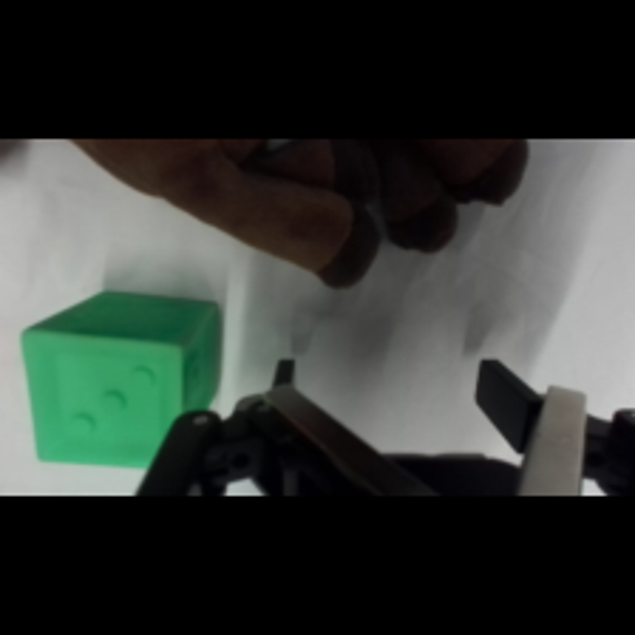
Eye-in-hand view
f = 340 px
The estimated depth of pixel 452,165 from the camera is twelve centimetres.
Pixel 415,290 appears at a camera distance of seventeen centimetres.
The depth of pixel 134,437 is thirteen centimetres.
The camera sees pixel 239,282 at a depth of sixteen centimetres.
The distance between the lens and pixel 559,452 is eight centimetres.
